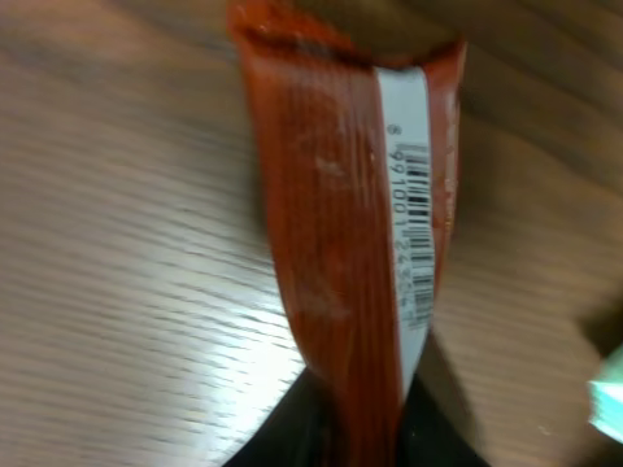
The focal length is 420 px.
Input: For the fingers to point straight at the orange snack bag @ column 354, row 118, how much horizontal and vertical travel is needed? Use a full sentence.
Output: Aiming the tool tip at the orange snack bag @ column 354, row 118 without moving forward requires 0.001 meters right and 0.057 meters up.
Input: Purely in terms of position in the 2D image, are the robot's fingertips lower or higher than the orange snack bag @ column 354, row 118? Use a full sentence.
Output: The robot's fingertips are lower in the 2D image.
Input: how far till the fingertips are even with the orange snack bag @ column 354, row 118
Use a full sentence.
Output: The gripper's remaining advance to be level with the orange snack bag @ column 354, row 118 is 0.007 meters.
